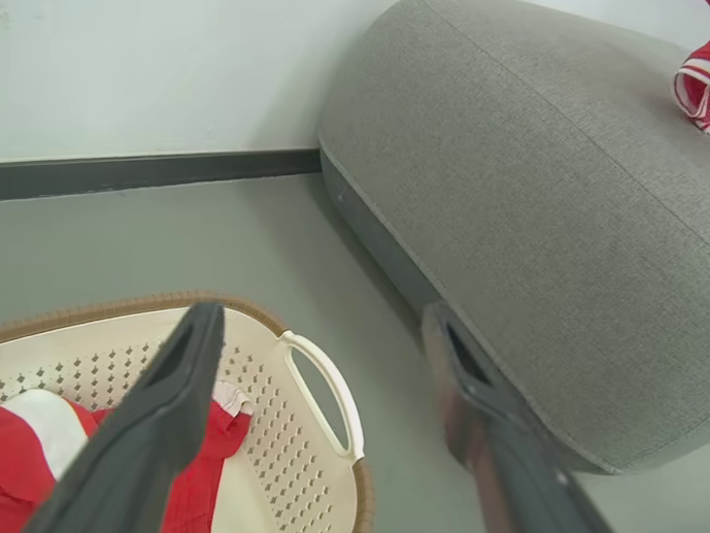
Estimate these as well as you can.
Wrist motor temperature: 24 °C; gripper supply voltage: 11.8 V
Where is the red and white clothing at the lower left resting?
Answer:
Inside the laundry basket.
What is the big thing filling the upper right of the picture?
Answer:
It is a piece of grey upholstered furniture, likely a sofa.
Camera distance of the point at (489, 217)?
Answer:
50.4 cm.
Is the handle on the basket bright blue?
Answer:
No, it's white.
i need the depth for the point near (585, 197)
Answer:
44.9 cm.
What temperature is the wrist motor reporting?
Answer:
24 °C.
